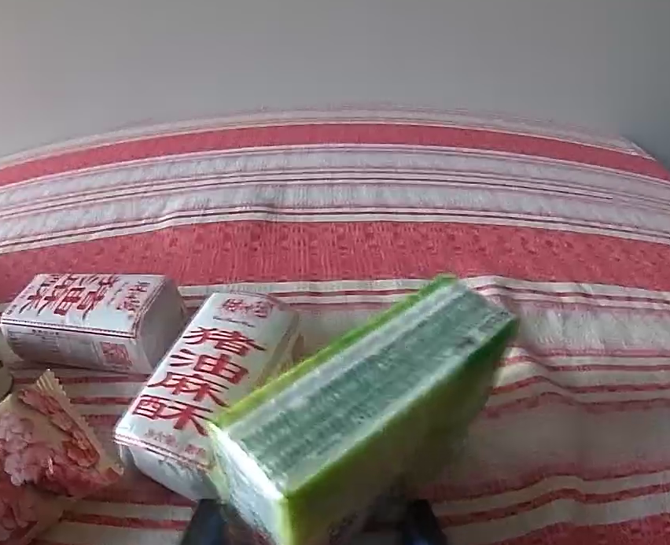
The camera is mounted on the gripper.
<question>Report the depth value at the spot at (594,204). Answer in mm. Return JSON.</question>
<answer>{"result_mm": 311}</answer>
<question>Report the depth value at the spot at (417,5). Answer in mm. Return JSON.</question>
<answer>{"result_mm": 415}</answer>
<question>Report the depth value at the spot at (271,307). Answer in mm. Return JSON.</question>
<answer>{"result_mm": 154}</answer>
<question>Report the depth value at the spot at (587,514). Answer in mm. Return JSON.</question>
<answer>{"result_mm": 119}</answer>
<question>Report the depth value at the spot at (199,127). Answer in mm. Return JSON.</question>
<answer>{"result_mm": 419}</answer>
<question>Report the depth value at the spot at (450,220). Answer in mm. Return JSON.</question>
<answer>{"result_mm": 269}</answer>
